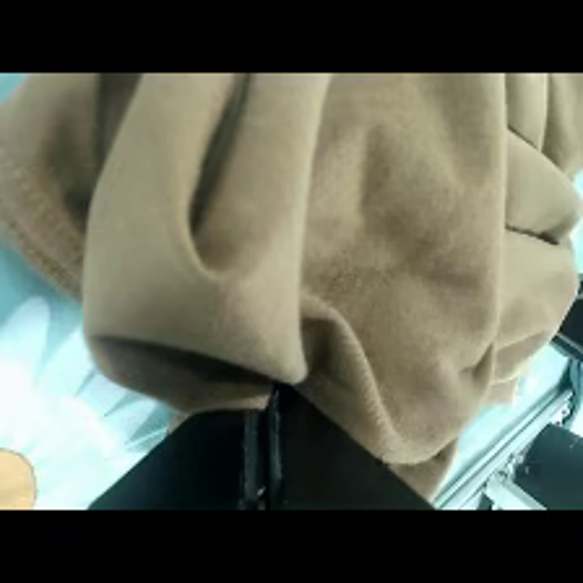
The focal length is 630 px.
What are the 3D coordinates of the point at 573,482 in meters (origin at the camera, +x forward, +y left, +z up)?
(0.561, -0.271, -0.163)

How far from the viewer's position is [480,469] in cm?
53.1

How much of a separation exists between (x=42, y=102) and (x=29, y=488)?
103 millimetres

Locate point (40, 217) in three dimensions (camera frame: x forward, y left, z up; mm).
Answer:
(135, 50, 18)

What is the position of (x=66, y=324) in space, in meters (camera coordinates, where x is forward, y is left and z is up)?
(0.161, 0.053, -0.006)

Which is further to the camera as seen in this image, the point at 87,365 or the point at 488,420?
the point at 488,420

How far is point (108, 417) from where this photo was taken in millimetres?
184

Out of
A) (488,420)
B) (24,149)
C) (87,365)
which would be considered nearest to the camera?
(24,149)

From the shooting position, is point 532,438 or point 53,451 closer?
point 53,451

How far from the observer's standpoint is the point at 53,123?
0.424ft

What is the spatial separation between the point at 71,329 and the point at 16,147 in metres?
0.052

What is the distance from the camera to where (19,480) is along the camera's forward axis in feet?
0.549

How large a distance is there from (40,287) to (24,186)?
29 millimetres

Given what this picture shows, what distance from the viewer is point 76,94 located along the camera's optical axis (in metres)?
0.128

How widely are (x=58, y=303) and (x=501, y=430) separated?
0.458m

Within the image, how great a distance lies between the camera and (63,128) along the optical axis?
130 mm

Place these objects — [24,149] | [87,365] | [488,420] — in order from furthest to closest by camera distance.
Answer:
1. [488,420]
2. [87,365]
3. [24,149]

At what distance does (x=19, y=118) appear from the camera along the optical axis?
0.127 metres

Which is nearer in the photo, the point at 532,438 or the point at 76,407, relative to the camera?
the point at 76,407

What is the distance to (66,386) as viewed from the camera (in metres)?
0.169

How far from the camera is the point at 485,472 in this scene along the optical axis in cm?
54.0

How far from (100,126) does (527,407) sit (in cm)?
51.3

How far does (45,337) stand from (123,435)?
0.155 feet
